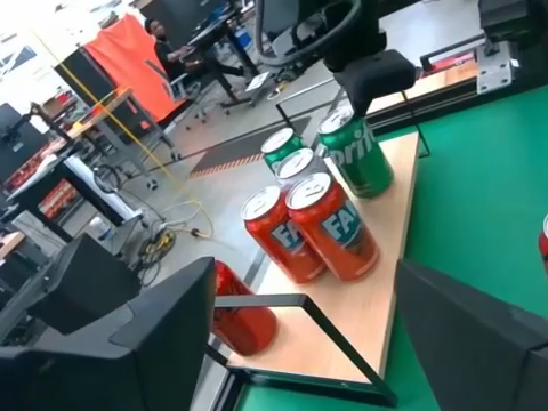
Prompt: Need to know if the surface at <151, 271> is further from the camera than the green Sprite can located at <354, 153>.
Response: yes

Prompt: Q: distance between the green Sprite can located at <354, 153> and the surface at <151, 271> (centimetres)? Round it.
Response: 262 centimetres

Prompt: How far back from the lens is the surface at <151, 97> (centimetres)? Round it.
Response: 541 centimetres

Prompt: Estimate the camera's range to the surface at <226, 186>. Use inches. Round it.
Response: 124 inches

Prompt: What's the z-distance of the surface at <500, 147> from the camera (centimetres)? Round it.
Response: 52 centimetres

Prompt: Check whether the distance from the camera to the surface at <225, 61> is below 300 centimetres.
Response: no

